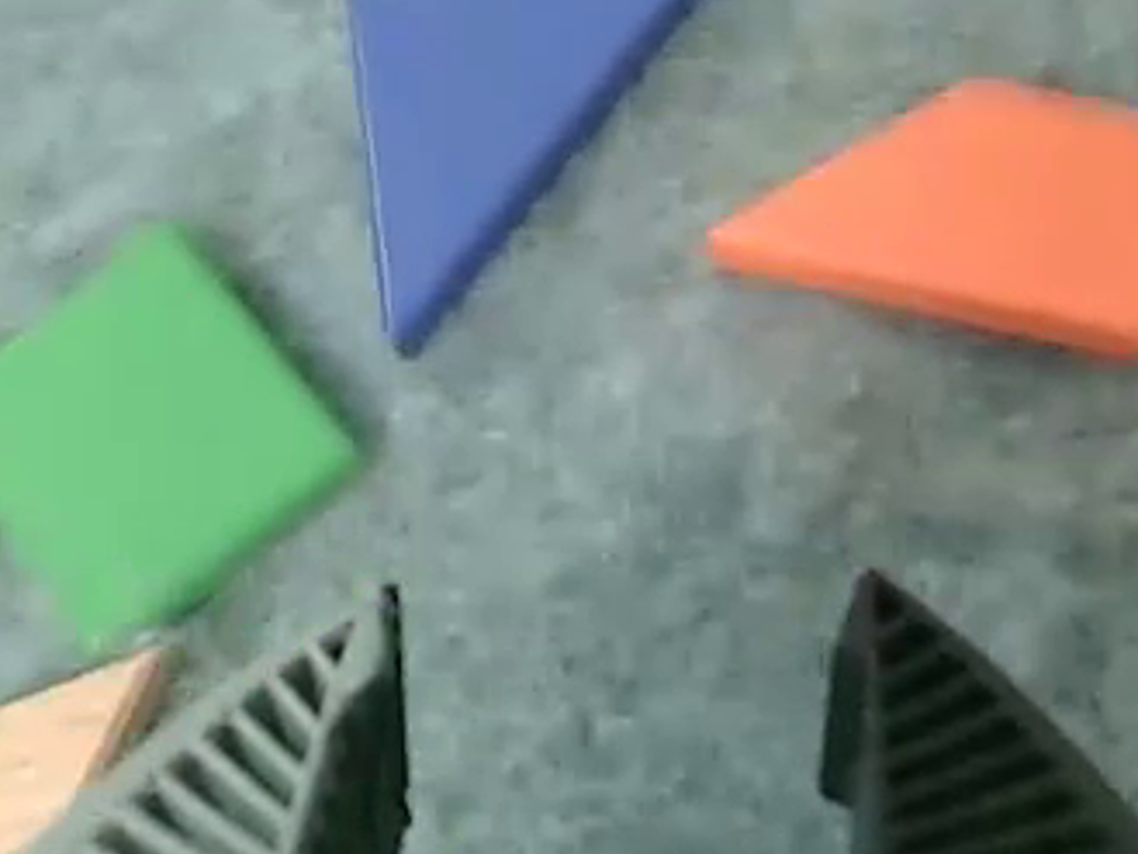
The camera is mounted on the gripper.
To fit around the green square, the fingers should spread 0.03 m.
From where the picture was taken, the blue triangle @ column 499, row 43 is about 0.16 m away.
